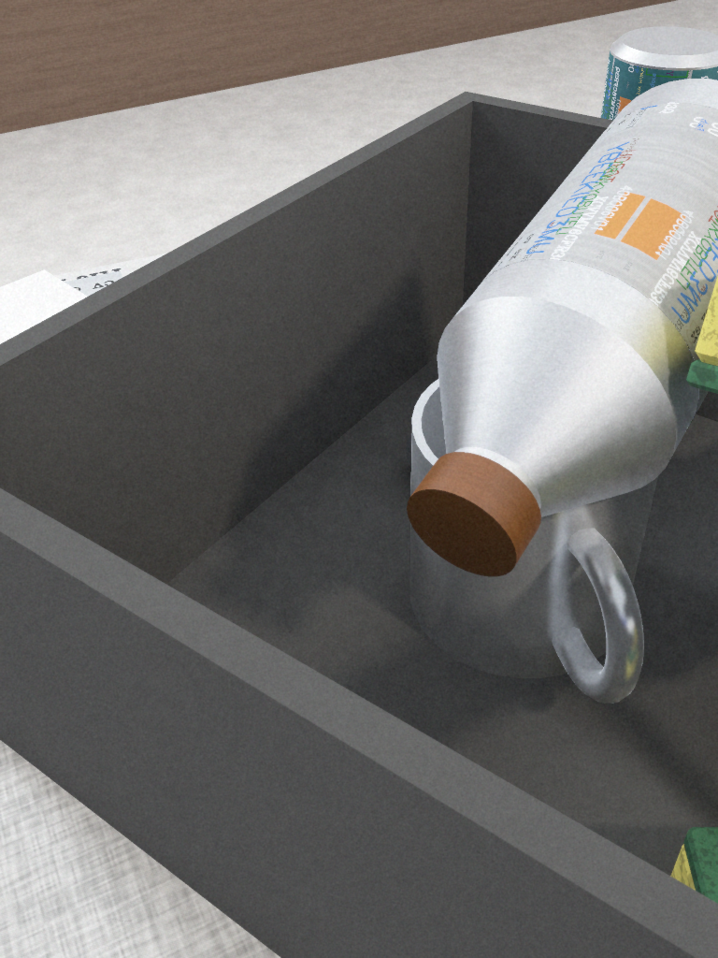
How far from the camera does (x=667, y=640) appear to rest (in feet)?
1.062

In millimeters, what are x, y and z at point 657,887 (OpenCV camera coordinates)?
(44, 60, 139)

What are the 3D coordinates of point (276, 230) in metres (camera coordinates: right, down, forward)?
(-0.029, -0.087, 0.328)

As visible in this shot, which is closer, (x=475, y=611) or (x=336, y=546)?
(x=475, y=611)

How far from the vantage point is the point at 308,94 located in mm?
3128

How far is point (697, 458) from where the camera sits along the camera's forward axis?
0.399m

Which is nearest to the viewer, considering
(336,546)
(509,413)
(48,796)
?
(509,413)

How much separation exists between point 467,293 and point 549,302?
0.244m

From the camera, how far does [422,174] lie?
1.289 ft

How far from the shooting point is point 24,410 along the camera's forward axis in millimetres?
265

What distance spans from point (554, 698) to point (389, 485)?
0.121 metres

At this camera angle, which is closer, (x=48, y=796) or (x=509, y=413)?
(x=509, y=413)

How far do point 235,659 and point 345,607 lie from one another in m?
0.167

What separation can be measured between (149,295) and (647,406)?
0.504 feet

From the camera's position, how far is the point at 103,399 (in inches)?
11.38

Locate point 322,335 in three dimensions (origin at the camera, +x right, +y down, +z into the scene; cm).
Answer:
(-1.5, -5.7, 37.5)

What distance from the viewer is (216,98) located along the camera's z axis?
3.124 metres

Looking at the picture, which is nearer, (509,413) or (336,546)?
(509,413)

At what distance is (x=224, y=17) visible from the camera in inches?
120.45

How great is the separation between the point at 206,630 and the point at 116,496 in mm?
142

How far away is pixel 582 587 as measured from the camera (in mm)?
287

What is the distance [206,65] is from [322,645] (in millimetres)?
3176

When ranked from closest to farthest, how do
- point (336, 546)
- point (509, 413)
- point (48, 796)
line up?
point (509, 413) → point (48, 796) → point (336, 546)
